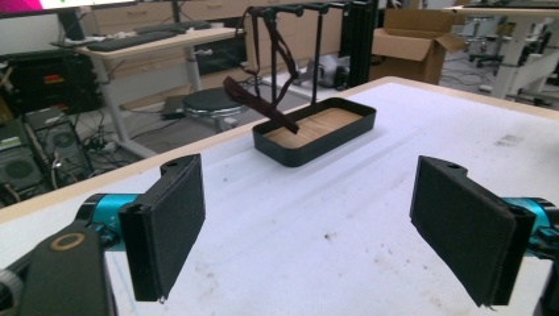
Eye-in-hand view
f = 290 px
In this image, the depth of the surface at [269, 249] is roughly 27.1 centimetres.
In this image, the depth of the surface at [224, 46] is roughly 273.7 centimetres.
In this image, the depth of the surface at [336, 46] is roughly 360.1 centimetres.
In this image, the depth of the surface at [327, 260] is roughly 25.9 centimetres.
